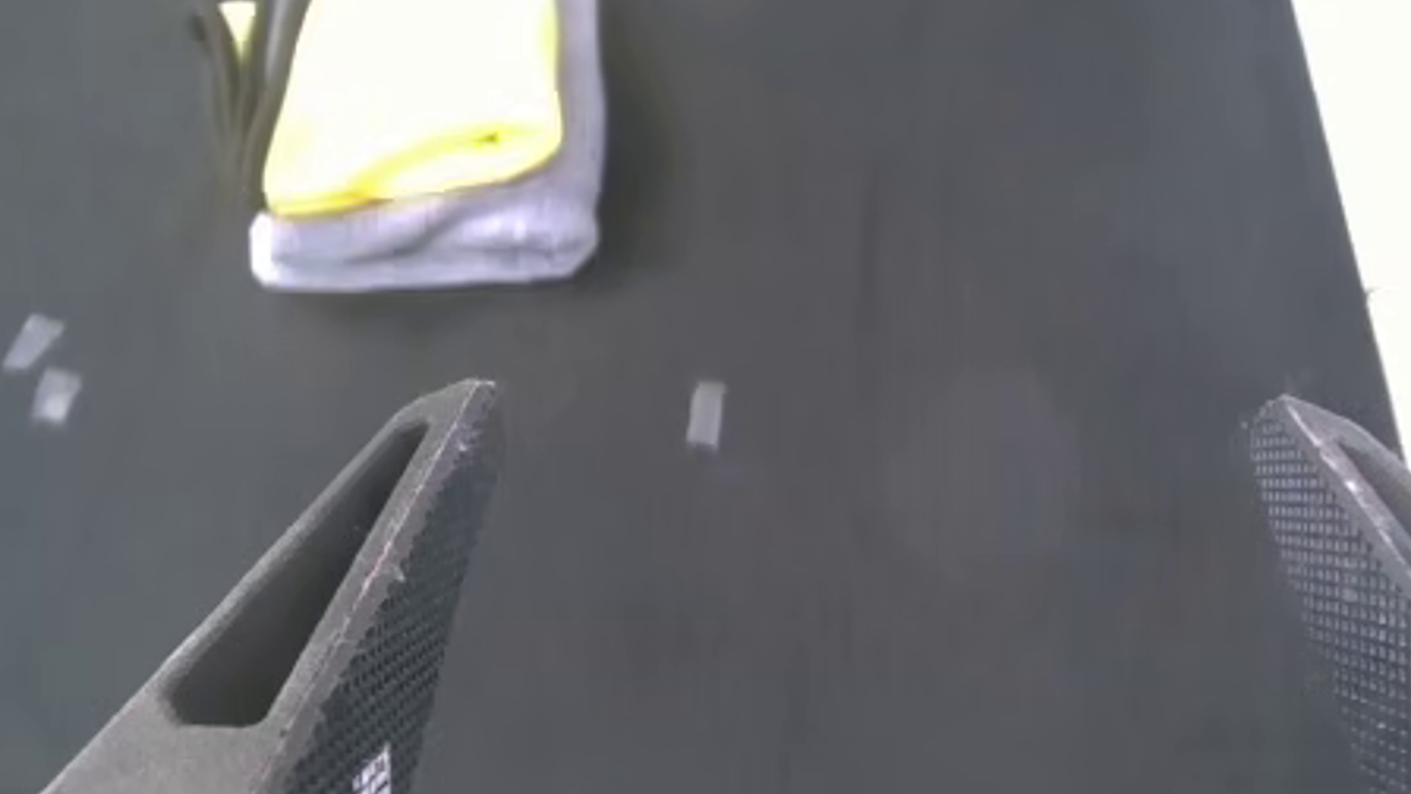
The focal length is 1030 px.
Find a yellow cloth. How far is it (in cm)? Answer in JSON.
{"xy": [423, 77], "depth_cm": 43.7}
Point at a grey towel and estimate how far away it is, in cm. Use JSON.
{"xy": [499, 234], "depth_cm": 46.7}
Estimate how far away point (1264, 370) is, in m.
0.440
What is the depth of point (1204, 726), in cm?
38.6
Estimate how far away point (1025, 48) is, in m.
0.524
